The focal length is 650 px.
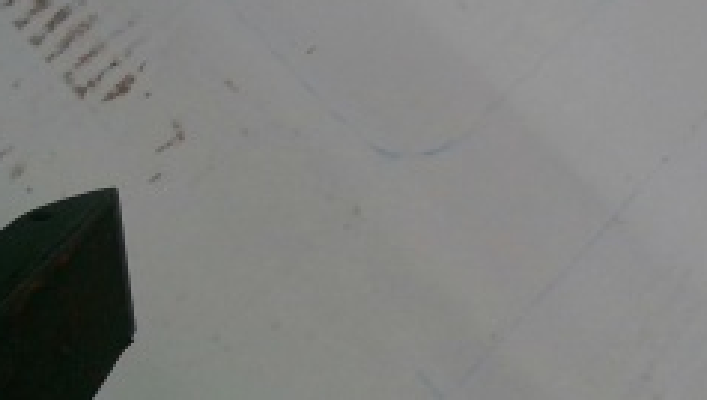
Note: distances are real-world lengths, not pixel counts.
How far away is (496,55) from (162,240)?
17.0 cm

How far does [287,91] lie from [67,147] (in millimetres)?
96

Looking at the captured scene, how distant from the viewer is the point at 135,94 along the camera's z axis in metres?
0.284

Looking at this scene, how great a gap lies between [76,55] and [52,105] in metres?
0.025

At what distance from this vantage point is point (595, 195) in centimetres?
28.4

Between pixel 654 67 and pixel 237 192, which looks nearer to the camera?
pixel 237 192

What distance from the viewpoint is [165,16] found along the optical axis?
293mm

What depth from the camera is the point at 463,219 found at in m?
0.279

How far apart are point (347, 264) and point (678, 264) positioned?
14.5 centimetres

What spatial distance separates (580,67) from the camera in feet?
0.977

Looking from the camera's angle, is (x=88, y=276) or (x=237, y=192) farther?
(x=237, y=192)

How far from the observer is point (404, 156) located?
28.4 cm

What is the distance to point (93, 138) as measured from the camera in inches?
10.98

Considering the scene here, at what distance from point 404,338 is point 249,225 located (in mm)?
79

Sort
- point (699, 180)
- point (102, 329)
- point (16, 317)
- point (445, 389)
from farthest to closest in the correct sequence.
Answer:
point (699, 180), point (445, 389), point (102, 329), point (16, 317)

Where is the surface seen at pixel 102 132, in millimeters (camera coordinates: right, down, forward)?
(-107, -29, 280)

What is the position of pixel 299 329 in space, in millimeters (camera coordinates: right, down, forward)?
(-21, 52, 265)

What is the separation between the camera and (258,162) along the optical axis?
11.03 inches

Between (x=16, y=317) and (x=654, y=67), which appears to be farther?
(x=654, y=67)

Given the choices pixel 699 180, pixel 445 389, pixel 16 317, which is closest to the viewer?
pixel 16 317

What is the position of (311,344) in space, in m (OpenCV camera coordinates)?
(-0.016, 0.058, 0.264)

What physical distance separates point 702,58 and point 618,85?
1.83 inches

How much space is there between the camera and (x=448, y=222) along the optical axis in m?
0.278
